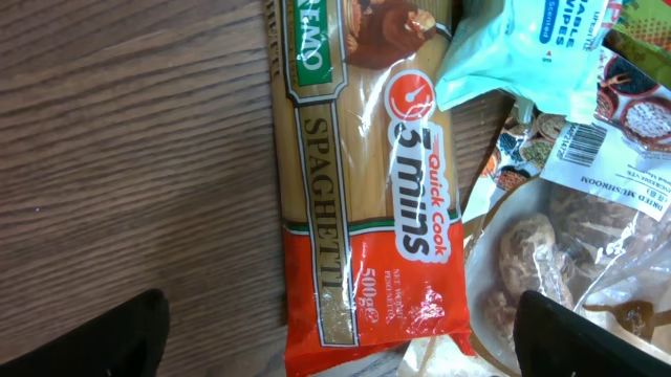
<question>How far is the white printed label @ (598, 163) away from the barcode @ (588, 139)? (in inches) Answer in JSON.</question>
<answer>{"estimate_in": 0.5}</answer>
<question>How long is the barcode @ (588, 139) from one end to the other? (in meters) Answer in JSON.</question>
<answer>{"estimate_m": 0.019}</answer>
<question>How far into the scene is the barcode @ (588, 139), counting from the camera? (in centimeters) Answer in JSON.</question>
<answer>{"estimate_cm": 15.4}</answer>
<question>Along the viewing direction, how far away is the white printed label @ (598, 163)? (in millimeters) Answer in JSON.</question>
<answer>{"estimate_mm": 151}</answer>
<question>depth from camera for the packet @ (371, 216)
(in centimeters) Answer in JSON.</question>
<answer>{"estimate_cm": 13.4}</answer>
